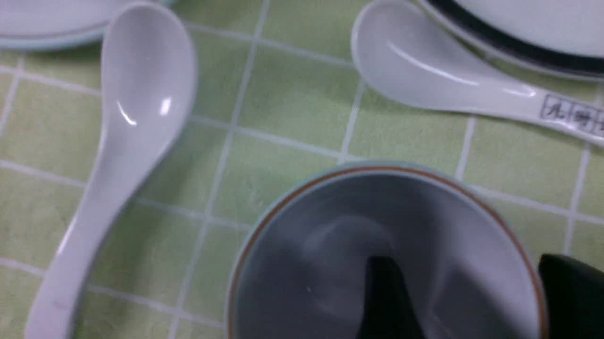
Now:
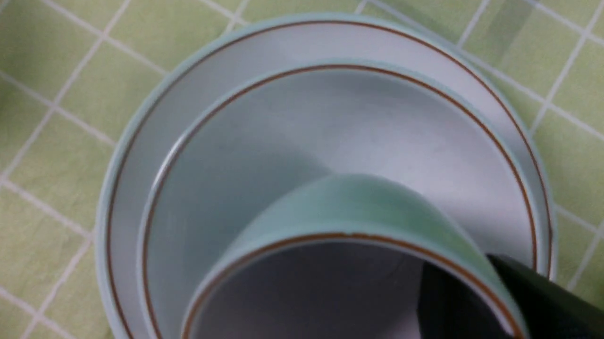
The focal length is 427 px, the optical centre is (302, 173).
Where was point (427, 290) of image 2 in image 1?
on the gripper
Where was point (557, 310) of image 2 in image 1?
on the gripper
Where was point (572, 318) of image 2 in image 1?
on the gripper
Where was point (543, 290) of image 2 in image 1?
on the gripper
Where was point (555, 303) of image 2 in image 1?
on the gripper
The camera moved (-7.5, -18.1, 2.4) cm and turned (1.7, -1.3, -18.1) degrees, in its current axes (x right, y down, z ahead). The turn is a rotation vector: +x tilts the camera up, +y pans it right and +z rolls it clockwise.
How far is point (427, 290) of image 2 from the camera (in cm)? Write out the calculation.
Match in image 1: it moves with the camera, so can't triangulate
Depth ≈ 11.6 cm
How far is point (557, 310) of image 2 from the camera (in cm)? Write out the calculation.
Match in image 1: it moves with the camera, so can't triangulate
Depth ≈ 9.1 cm
